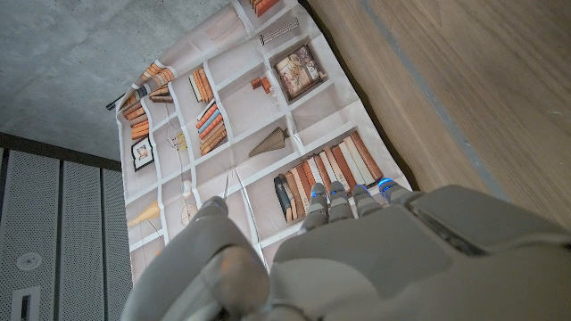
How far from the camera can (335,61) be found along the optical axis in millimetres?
567

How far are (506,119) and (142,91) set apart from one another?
1083 mm

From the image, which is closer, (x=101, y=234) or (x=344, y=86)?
(x=344, y=86)

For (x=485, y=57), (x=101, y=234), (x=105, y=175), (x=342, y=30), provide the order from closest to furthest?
(x=485, y=57) → (x=342, y=30) → (x=101, y=234) → (x=105, y=175)

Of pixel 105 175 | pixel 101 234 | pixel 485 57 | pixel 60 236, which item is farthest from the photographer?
pixel 105 175

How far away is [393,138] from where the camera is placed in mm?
456

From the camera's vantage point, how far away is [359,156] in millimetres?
483

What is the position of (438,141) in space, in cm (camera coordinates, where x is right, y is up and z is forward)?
(22.5, 4.0, 29.2)

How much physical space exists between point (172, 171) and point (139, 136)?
0.229 metres

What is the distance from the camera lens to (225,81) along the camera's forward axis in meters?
0.678

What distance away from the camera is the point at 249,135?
2.053 feet

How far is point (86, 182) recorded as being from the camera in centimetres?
118.9

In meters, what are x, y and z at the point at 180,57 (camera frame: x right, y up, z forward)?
(-0.413, 0.405, 0.771)

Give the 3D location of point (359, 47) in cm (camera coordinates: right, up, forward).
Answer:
(15.9, 24.4, 42.7)

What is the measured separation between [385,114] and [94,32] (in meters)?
1.108

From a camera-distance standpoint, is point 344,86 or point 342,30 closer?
point 342,30

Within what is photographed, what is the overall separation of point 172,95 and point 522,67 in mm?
888

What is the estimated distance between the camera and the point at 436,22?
20.8cm

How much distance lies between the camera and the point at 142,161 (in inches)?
28.90

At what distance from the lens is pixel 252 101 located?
25.55 inches

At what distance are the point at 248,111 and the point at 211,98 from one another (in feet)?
0.497

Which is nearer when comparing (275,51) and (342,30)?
(342,30)

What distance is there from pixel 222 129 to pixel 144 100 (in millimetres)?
434
